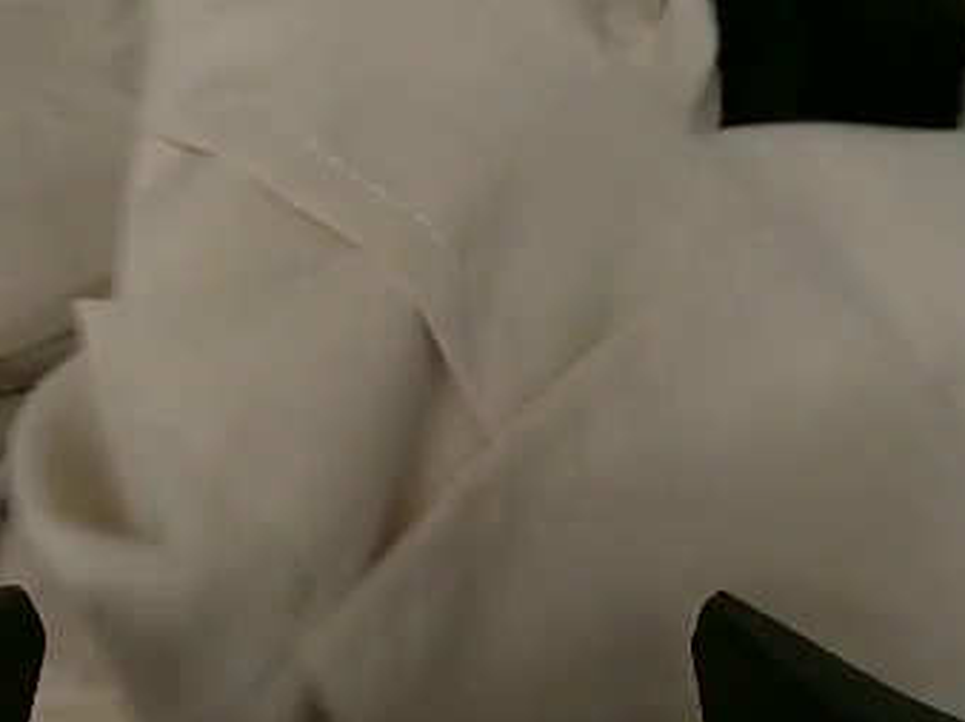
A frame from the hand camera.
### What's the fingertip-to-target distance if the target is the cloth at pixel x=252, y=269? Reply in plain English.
About 56 mm.

